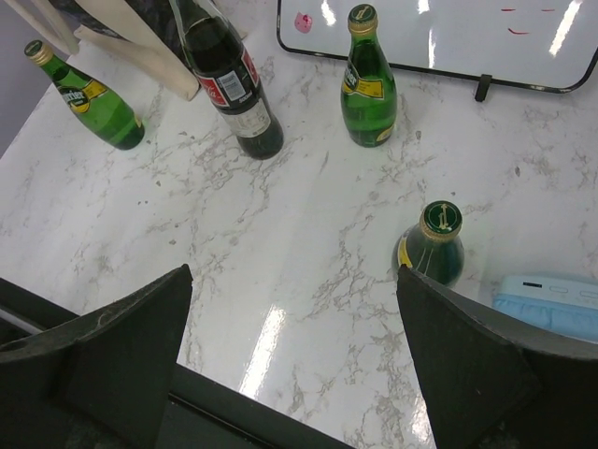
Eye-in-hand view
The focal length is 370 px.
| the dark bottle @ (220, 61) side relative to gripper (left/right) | Left. |
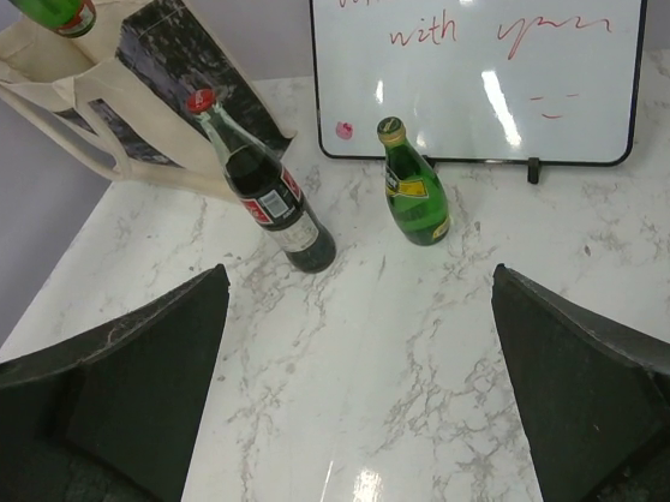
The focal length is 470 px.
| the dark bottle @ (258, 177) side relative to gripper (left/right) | Left. |
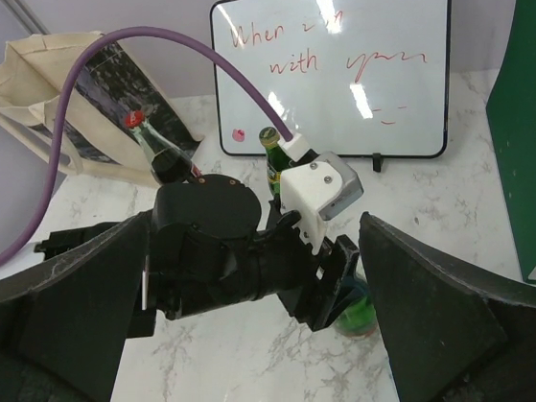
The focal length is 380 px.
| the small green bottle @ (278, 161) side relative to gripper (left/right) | Right. |
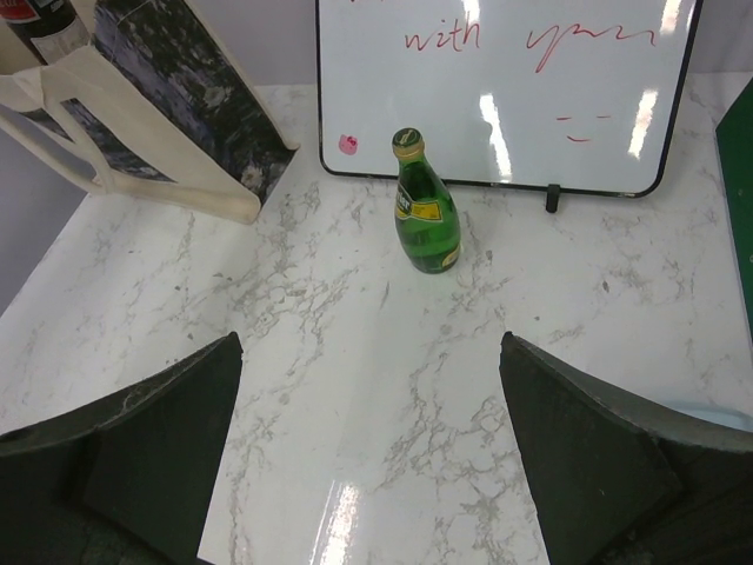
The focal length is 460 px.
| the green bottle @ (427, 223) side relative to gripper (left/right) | Right. |
